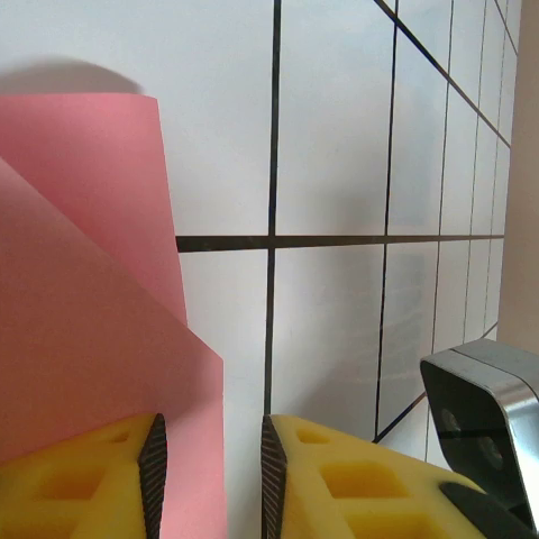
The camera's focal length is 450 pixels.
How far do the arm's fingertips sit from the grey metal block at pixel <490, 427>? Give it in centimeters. 8.6
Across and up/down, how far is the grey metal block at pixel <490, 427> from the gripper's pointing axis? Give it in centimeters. right by 7.9 / down by 2.3
